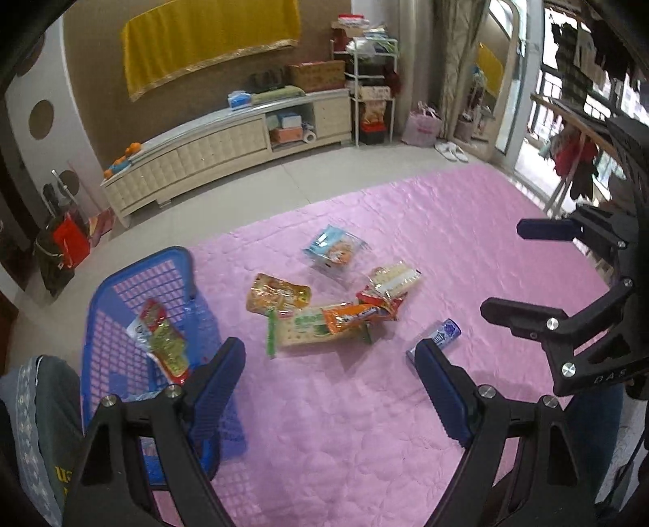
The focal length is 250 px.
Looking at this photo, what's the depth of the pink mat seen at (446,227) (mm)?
I'd say 415 millimetres.

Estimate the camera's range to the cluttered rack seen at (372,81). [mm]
1218 millimetres.

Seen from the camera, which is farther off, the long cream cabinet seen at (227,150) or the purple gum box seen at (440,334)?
The long cream cabinet, it's more distant.

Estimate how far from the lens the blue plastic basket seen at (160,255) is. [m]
Roughly 0.243 metres.

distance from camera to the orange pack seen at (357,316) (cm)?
Estimated at 27.6 centimetres.

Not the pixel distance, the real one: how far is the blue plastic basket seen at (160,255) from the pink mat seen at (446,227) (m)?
That's roughly 0.451 metres.

